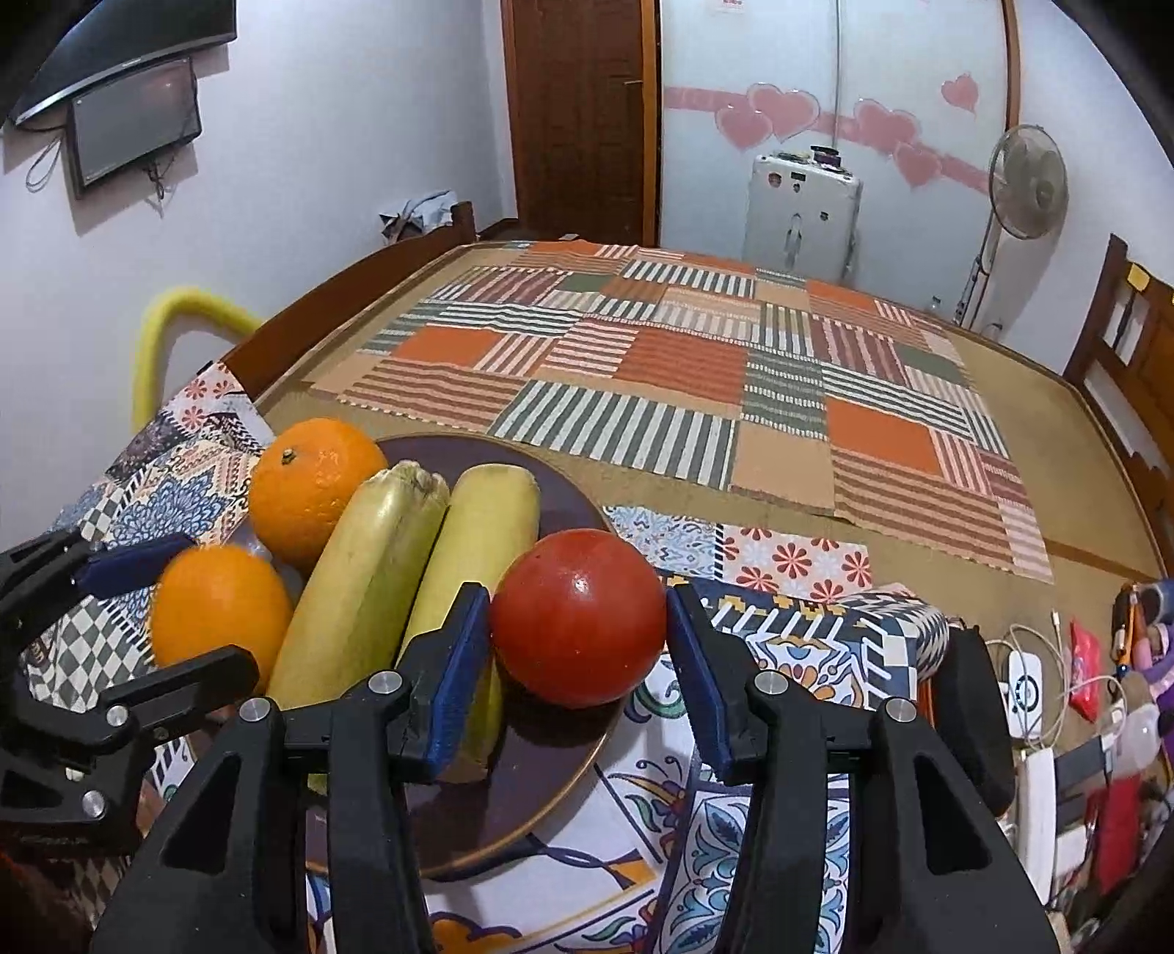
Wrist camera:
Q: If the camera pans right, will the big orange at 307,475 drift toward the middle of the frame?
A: no
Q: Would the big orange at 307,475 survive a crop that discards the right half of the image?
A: yes
